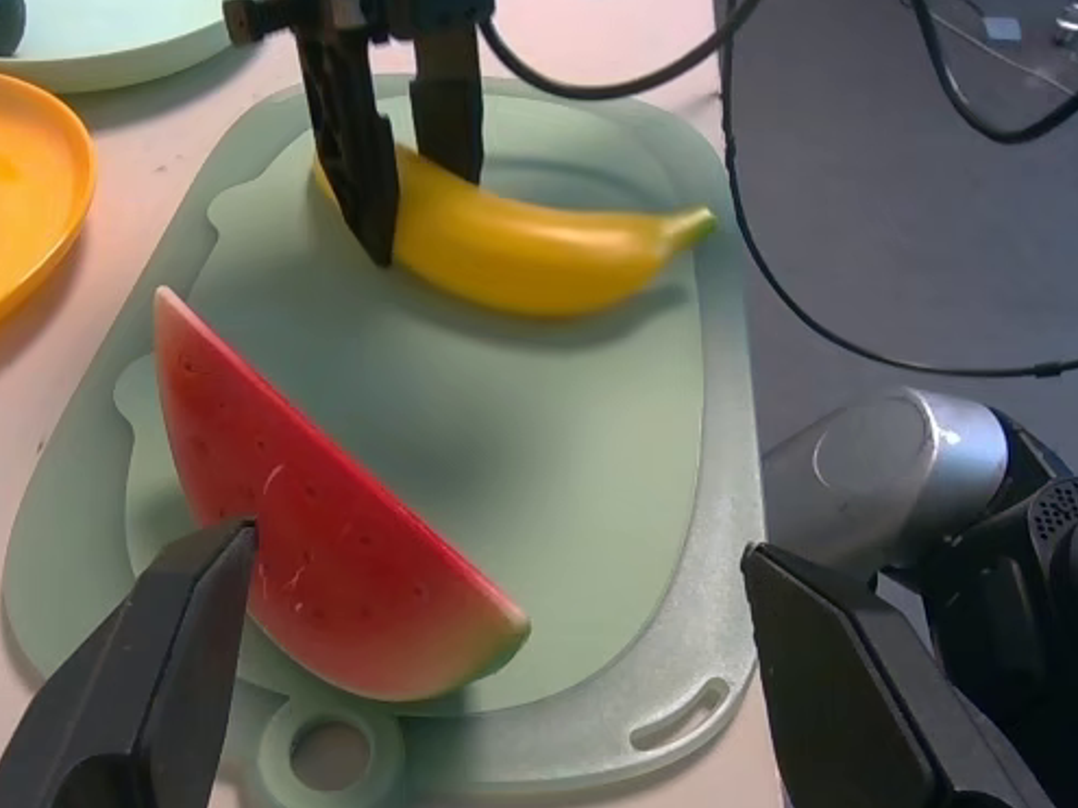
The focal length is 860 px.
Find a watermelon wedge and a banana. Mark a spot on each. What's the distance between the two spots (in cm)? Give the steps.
Watermelon wedge: at (358, 589), depth ≈ 17.4 cm
Banana: at (523, 260), depth ≈ 28.3 cm
Offset in the image plane ≈ 10.9 cm
Depth offset = 28.3 - 17.4 = 10.9 cm
Straight-line distance = sqrt(offset in the image plane^2 + depth offset^2) = sqrt(10.9^2 + 10.9^2) = 15.4 cm
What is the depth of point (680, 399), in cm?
26.5
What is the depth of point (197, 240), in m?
0.32
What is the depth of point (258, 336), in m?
0.29
